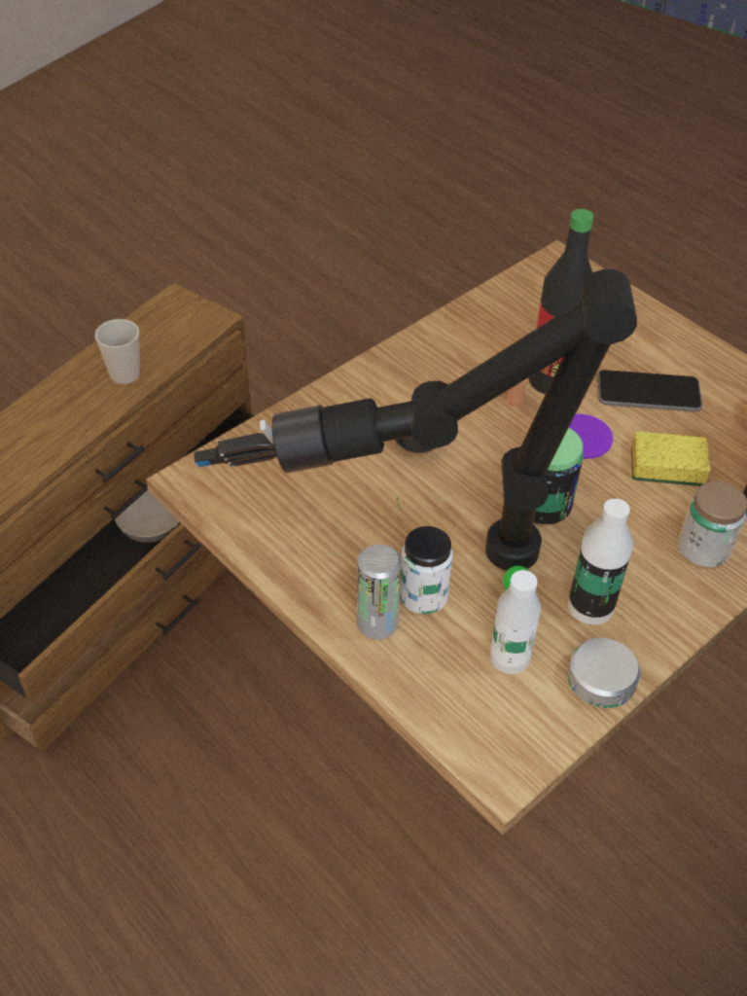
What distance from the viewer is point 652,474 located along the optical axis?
64.49 inches

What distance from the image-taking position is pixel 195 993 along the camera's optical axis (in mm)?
2058

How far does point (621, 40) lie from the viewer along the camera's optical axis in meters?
4.461

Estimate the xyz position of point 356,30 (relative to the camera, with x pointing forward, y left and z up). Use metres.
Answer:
(4.477, 0.066, 1.817)

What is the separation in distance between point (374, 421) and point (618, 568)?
1.132ft

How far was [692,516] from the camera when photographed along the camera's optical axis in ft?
4.940

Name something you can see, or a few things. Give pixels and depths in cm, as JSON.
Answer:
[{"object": "bottle", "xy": [515, 624], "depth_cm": 135.3}, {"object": "jar", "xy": [425, 570], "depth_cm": 141.7}]

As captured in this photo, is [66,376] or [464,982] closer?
[464,982]

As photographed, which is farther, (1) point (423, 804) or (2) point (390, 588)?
(1) point (423, 804)

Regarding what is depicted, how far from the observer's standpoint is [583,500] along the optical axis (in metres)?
1.625

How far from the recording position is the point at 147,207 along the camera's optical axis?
3.664 m

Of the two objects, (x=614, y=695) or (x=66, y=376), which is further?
(x=66, y=376)

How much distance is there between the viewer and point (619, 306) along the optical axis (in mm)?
1206

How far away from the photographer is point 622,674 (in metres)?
1.391

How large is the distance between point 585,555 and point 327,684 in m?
1.192

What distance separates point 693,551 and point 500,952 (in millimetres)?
982

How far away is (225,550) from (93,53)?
337.3 centimetres

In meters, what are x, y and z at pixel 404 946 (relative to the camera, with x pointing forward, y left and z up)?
(2.119, -0.056, -0.826)
